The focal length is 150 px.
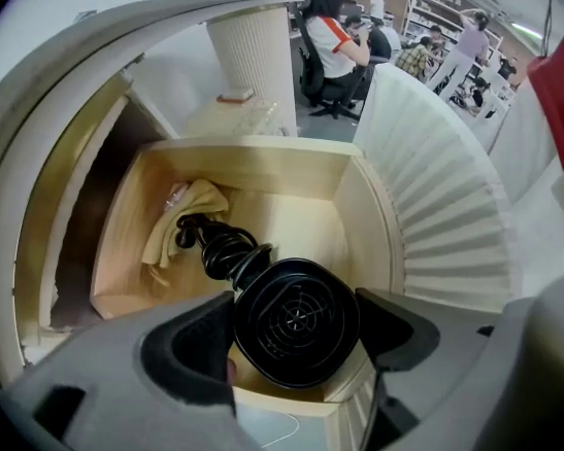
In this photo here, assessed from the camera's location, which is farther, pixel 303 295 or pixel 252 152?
pixel 252 152

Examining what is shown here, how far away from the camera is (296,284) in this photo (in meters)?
0.099

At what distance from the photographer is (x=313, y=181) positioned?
183mm

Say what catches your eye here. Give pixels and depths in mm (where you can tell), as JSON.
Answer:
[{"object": "hair dryer", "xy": [295, 320], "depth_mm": 95}, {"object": "yellow cloth", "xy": [205, 197]}, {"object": "drawer", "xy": [265, 167], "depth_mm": 173}]

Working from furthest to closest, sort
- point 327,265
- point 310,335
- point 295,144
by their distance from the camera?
point 327,265 → point 295,144 → point 310,335

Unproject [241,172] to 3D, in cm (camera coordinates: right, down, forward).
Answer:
(-5.2, -6.8, 19.0)

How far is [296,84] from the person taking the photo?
1146 mm

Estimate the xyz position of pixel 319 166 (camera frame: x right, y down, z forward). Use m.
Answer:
(0.039, -0.064, 0.156)

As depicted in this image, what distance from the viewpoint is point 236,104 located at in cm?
48.7

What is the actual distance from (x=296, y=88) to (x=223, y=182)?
1588 millimetres

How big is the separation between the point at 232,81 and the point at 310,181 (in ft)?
2.117

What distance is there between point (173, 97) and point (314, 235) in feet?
2.796

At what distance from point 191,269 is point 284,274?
0.184 m

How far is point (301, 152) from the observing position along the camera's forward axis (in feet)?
0.469

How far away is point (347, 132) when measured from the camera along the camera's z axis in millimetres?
951

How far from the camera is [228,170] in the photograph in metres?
0.190

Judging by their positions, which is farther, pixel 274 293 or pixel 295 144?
pixel 295 144

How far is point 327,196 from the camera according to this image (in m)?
0.206
